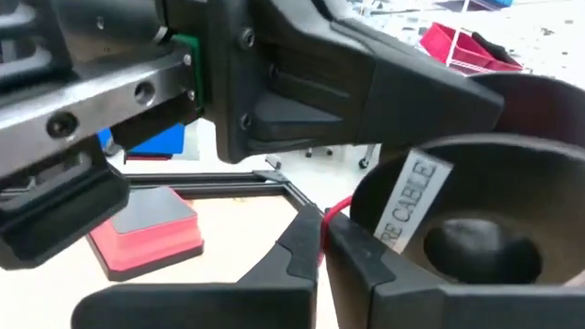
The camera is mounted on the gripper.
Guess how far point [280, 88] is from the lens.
9.9 centimetres
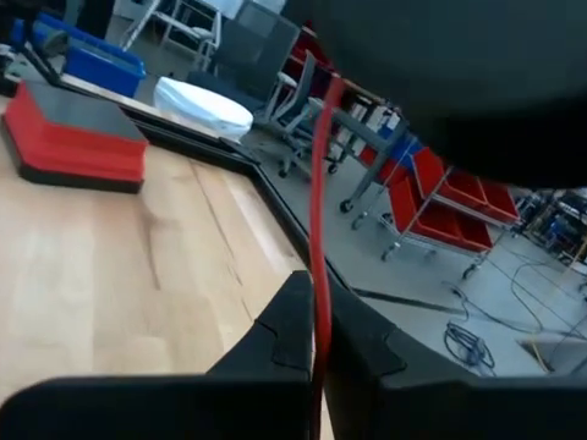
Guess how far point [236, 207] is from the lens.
49.3 centimetres
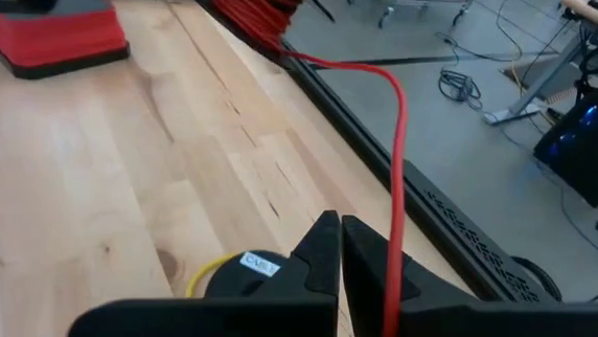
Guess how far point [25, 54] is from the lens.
31.4 centimetres
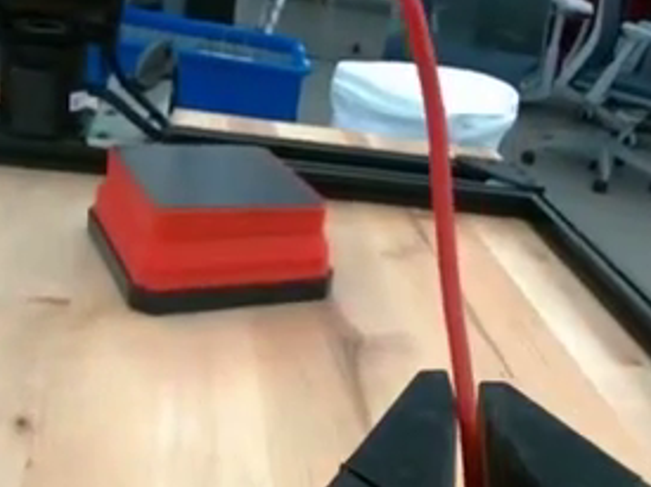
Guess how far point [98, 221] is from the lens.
44.4 centimetres
